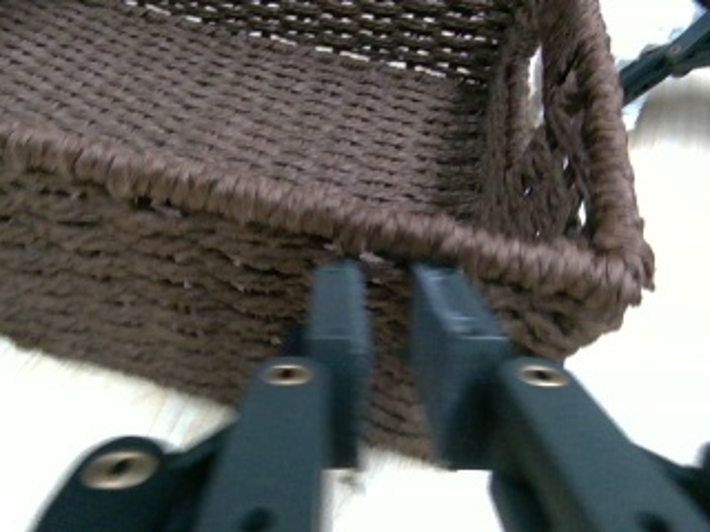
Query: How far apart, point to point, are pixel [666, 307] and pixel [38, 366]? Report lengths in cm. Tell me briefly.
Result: Roughly 29.7cm in a straight line.
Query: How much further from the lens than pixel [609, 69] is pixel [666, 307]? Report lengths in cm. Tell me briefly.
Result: 7.7cm more distance.
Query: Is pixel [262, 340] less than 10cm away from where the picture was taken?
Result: No.
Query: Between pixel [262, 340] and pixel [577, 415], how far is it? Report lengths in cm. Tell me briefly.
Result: Approximately 10.9cm.
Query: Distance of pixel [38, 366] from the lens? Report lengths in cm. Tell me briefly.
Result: It's about 19.7cm away.
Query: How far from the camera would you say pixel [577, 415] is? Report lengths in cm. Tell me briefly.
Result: It's roughly 6.3cm from the lens.
